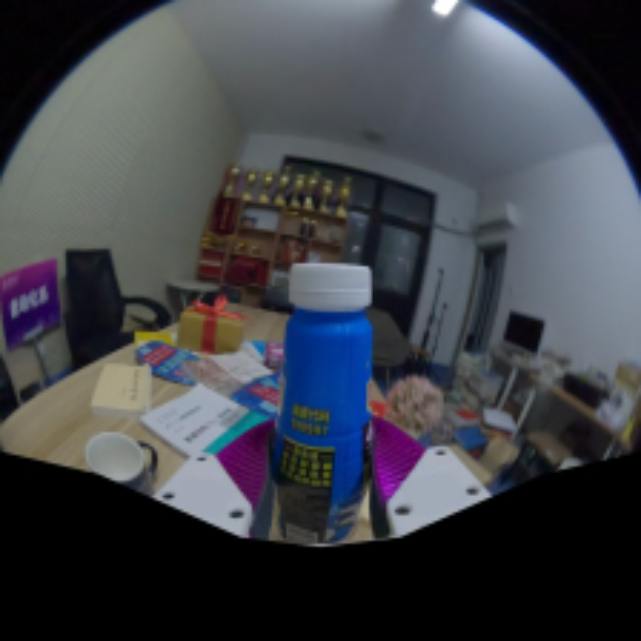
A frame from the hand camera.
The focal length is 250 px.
(1) Give me a length estimate for the white cap.
Solution: 2.9 cm
(2) Report the point-to-point distance between the white cap near (330, 287) and the bottle near (324, 402).
Solution: 4.0 cm
(3) Give me the depth of the bottle.
Solution: 8.6 cm
